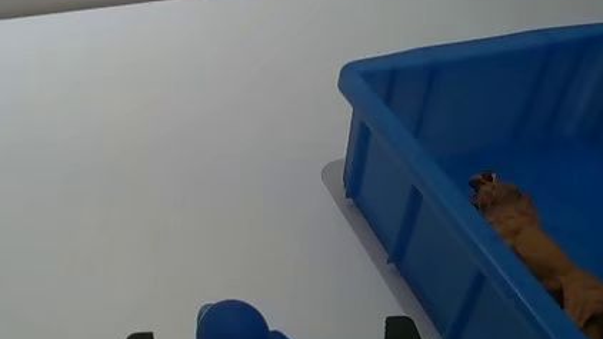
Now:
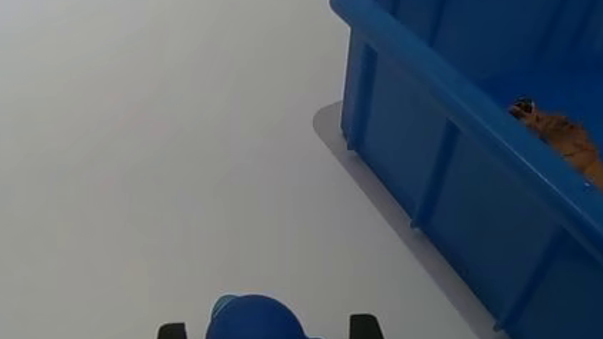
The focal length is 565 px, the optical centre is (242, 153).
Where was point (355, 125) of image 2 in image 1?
[352, 179]
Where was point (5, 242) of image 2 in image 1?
[73, 244]
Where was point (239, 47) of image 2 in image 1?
[269, 107]
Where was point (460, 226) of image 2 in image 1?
[421, 264]
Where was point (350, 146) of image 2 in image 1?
[348, 195]
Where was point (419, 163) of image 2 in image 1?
[395, 213]
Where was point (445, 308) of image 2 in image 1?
hidden
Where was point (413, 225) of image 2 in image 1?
[389, 261]
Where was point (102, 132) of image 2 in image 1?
[153, 166]
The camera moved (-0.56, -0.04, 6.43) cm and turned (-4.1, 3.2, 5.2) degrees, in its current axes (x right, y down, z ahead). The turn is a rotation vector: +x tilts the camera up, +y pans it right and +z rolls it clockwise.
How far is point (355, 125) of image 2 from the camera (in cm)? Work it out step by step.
Same point in image 1: (352, 179)
Lens distortion: small
Without the rotation = (352, 179) rotated by (4.1, -3.2, -5.2) degrees = (320, 130)
Parallax in x = 320 - 355 = -35 px
Pixels from centre = 320 - 242 = 78 px
Depth = (focal length × move right - pixels from centre × move ahead) / parallax = (565 × (-0.56) - 78 × 6.43) / (-35) = (-316.4 - 501.54) / (-35) = -817.94 / (-35) = 23.4 cm
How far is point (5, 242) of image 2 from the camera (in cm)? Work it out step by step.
Same point in image 1: (73, 244)
Lens distortion: small
Without the rotation = (73, 244) rotated by (4.1, -3.2, -5.2) degrees = (47, 221)
Parallax in x = 47 - 5 = 42 px
Pixels from centre = 47 - 242 = -195 px
Depth = (focal length × move right - pixels from centre × move ahead) / parallax = (565 × (-0.56) - (-195) × 6.43) / 42 = (-316.4 - (-1253.85)) / 42 = 937.45 / 42 = 22.3 cm
